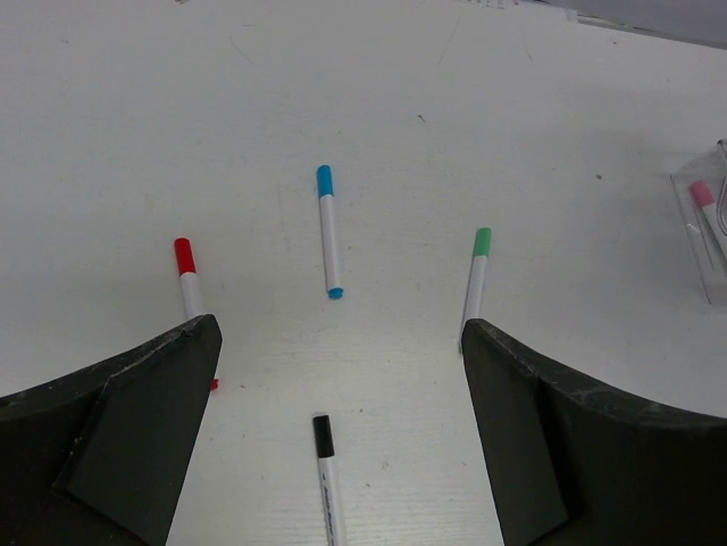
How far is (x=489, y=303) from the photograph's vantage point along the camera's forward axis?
406 mm

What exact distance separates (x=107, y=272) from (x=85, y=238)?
0.034 metres

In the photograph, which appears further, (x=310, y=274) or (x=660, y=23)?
(x=660, y=23)

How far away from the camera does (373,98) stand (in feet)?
1.470

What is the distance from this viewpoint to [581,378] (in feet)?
0.305

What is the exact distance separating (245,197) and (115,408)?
0.319m

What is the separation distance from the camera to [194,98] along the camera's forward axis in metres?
0.407

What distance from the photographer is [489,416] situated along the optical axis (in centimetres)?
12.1

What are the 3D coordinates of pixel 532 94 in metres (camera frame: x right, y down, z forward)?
(0.199, -0.204, 0.496)

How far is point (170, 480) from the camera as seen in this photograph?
11.3 cm

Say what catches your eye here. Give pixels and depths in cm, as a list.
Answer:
- blue-capped pen (329, 233): 38.5 cm
- red-capped pen (187, 279): 34.9 cm
- black-capped pen (327, 478): 32.9 cm
- green-capped pen (476, 273): 40.7 cm

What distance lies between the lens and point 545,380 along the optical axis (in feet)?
0.291

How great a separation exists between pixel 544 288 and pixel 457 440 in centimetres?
16.8

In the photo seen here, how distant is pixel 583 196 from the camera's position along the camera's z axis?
46.7 cm

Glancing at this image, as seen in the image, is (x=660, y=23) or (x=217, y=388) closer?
(x=217, y=388)

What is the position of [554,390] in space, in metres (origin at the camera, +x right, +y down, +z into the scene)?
(0.038, 0.021, 0.084)

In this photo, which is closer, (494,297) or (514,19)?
(494,297)

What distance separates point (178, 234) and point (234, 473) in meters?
0.191
